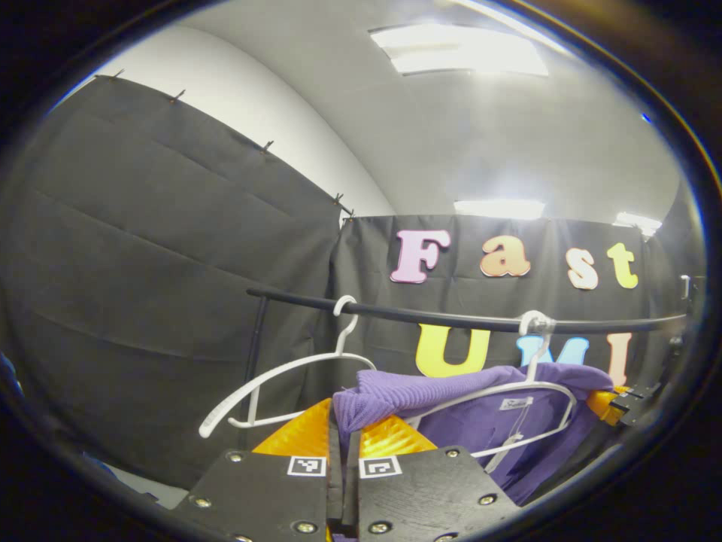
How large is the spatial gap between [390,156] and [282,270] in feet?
6.452

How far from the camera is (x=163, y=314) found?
60.2 centimetres

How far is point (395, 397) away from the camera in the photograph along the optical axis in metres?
0.118

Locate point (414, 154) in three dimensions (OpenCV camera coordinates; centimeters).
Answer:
(58.4, -136.2, 218.1)

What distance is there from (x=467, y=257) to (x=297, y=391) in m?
1.108

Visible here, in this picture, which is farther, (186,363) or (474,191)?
(474,191)

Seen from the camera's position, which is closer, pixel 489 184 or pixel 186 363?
pixel 186 363

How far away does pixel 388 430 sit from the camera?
0.095m

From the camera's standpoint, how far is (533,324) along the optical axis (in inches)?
9.05

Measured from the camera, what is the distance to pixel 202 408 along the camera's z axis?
64.2 cm

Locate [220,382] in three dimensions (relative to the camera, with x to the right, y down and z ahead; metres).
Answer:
(-0.549, 0.506, 0.740)

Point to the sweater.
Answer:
[480, 422]

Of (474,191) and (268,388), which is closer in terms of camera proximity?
(268,388)

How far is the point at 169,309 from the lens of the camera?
0.626 m

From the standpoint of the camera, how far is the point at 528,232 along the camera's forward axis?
969 mm

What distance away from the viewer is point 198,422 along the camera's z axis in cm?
60.4

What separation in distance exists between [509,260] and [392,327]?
0.659 meters

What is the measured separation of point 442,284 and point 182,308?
1103 millimetres
